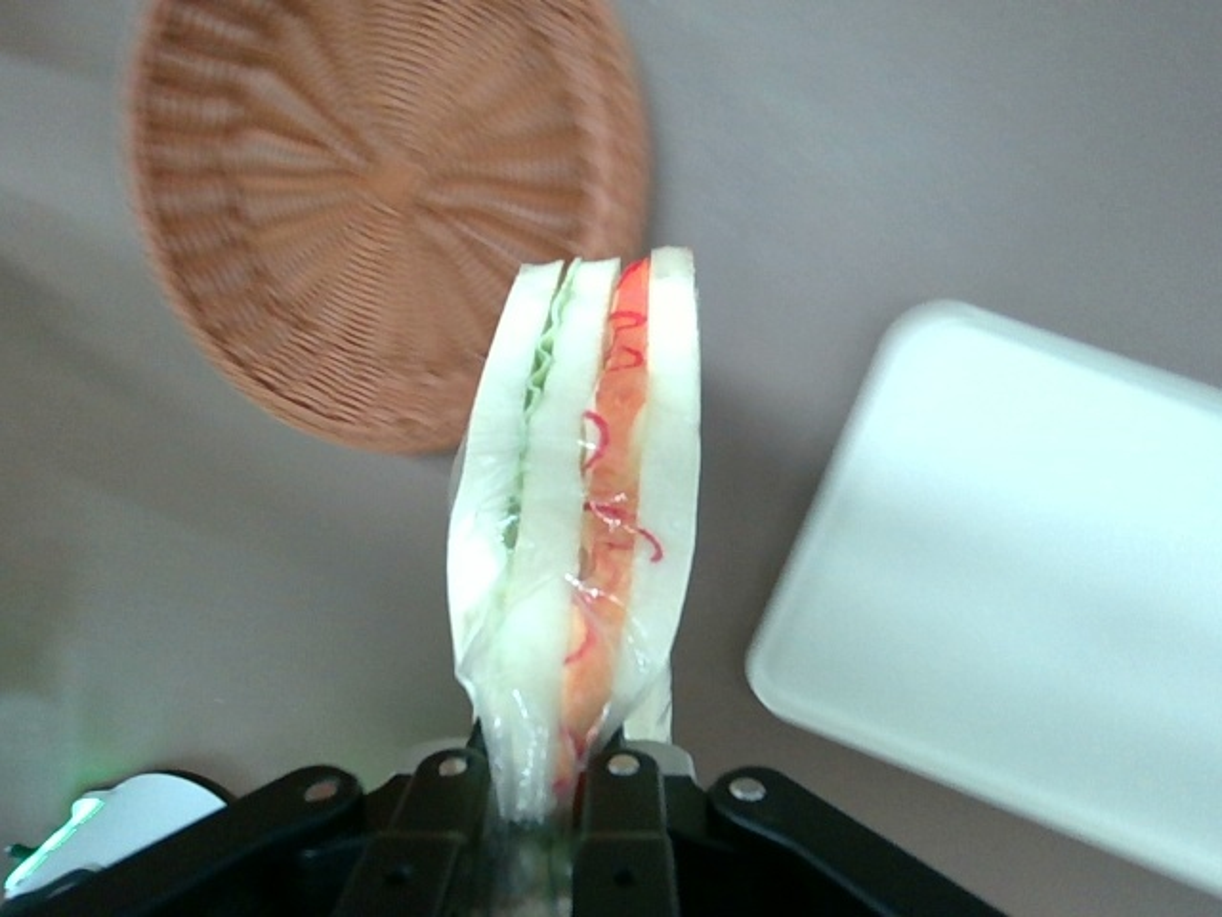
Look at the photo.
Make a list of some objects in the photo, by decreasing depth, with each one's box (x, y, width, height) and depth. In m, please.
brown wicker basket: [128, 0, 519, 453], 0.431 m
white plastic tray: [748, 302, 474, 590], 0.425 m

